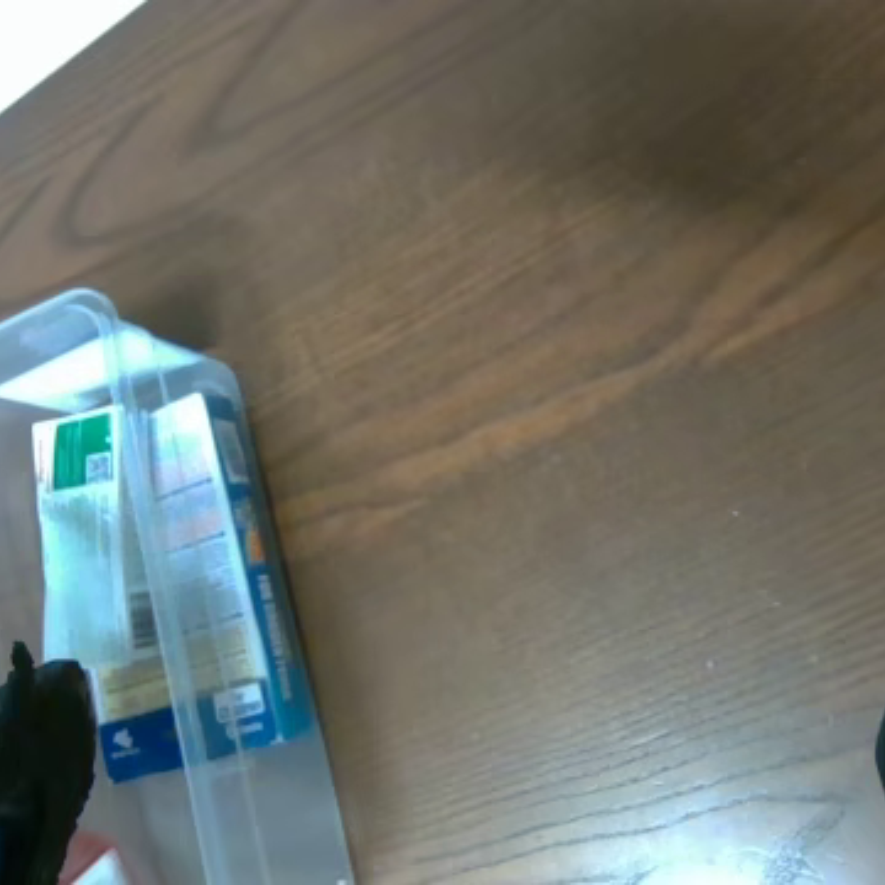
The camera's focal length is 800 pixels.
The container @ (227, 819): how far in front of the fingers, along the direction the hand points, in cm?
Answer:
16.3 cm
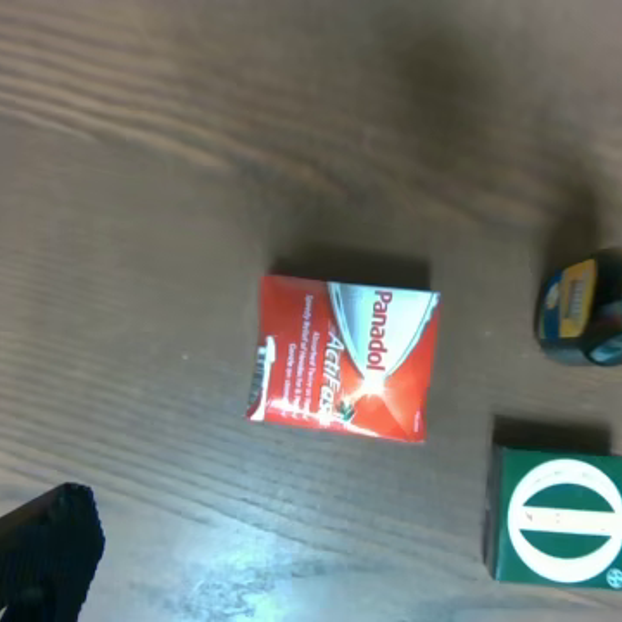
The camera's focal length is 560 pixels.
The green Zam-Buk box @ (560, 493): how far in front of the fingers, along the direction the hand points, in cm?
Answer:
13.0 cm
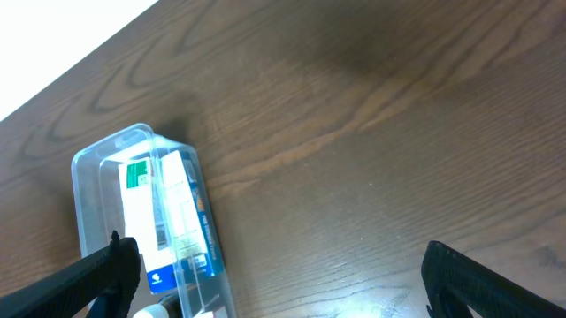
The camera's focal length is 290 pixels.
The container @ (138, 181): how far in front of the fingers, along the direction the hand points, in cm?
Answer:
25.1 cm
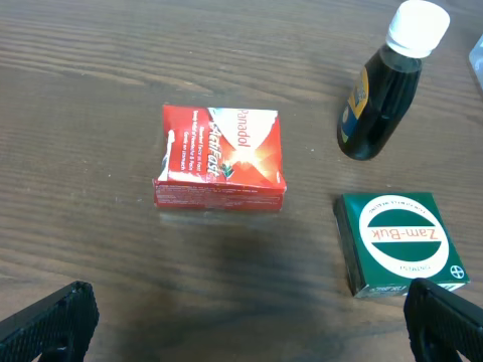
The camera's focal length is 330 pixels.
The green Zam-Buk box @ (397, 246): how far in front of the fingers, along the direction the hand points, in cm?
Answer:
8.9 cm
